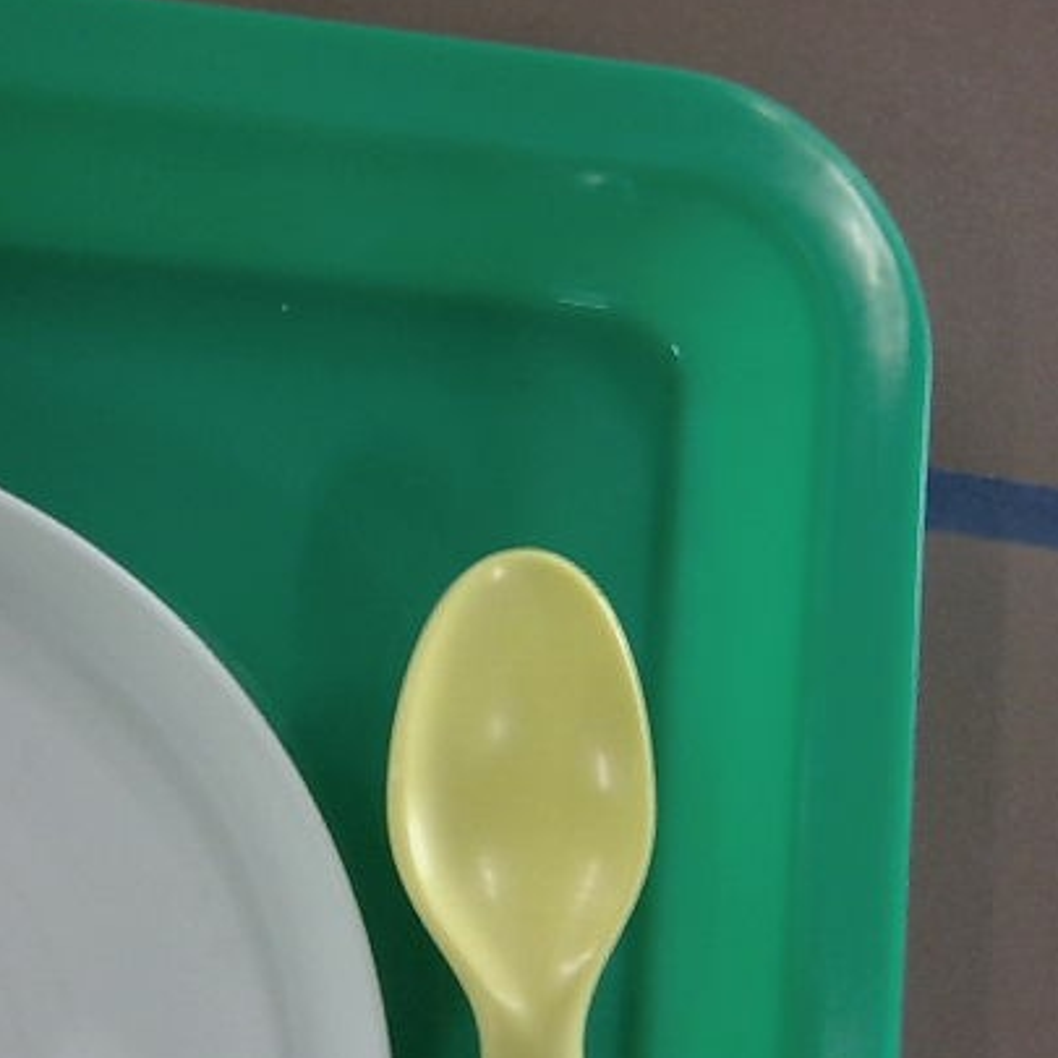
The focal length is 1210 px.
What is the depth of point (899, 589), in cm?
15.7
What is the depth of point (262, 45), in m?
0.148
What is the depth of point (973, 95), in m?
0.199
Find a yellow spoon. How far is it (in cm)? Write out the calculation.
Location: (521, 753)
Endpoints: (400, 873), (643, 873)
Apparent size = 643 − 400 = 243 px
Real size ≈ 3.0 cm
Distance from the camera = focal length × real size / apparent size = 1210 × 3.0 / 243 = 14.9 cm
